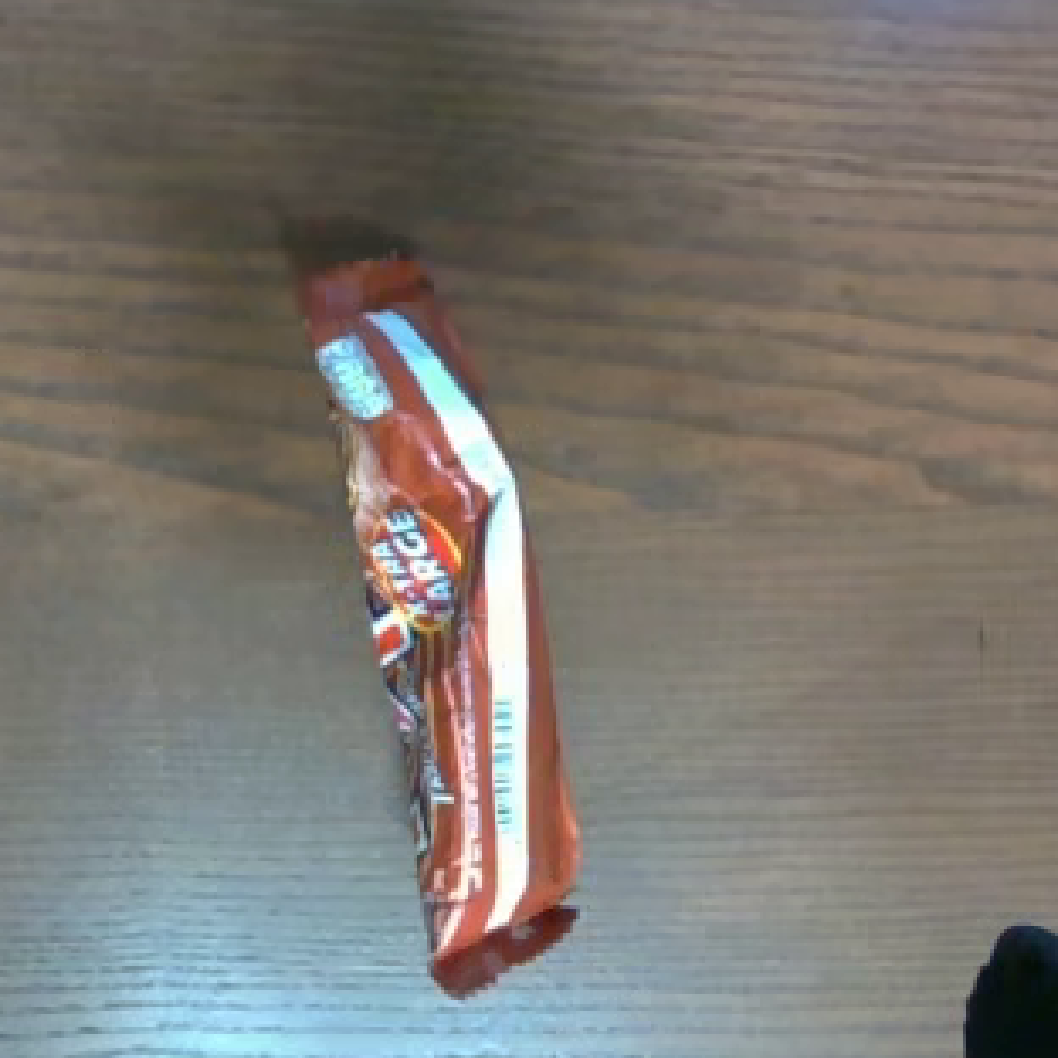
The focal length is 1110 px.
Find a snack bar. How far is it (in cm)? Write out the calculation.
Pixel: (452, 635)
Edge pixels: (373, 228), (518, 932)
Size in pixels = sqrt((518 - 373)**2 + (932 - 228)**2) = 719 px
Actual size ~ 18.0 cm
Distance = focal length * actual size / size in pixels = 1110 * 18.0 / 719 = 27.8 cm
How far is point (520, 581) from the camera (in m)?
0.254
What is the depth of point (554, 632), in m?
0.286
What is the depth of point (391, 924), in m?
0.279
